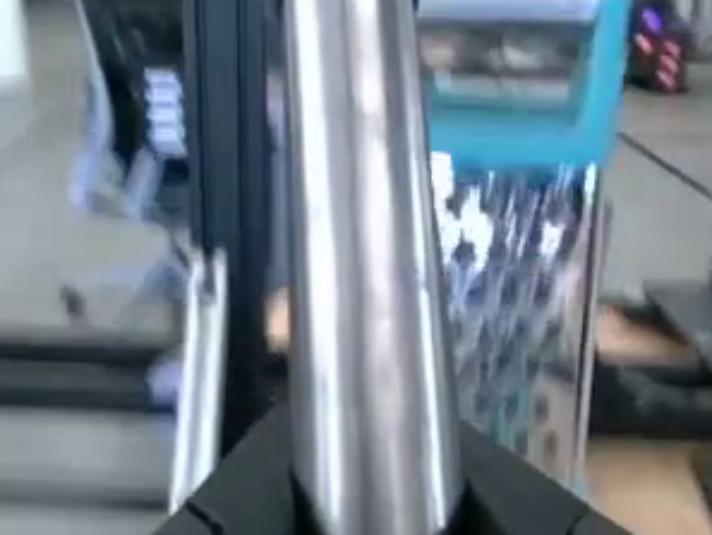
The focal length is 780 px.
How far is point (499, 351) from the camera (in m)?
0.318
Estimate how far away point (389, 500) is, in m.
0.077
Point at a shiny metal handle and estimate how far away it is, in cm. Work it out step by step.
Location: (375, 401)
Endpoints: (294, 357), (448, 354)
Size in pixels = √((448 - 294)² + (357 - 354)²) = 154 px
Real size ≈ 1.7 cm
Depth = focal length × real size / size in pixels = 780 × 1.7 / 154 = 8.6 cm
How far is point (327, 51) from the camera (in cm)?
9.3
